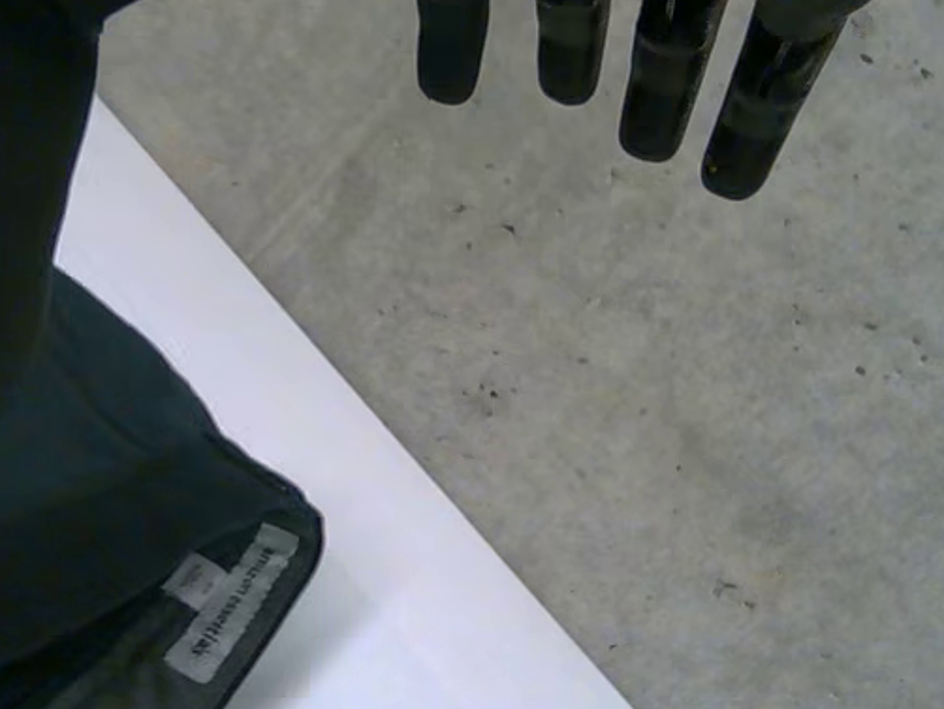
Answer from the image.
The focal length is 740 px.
Q: need width of the white label seen at x=215, y=630
I need it in centimeters.
A: 1.8
Q: In this picture, how far from the camera is the white label seen at x=215, y=630 in centimeters?
A: 26.3
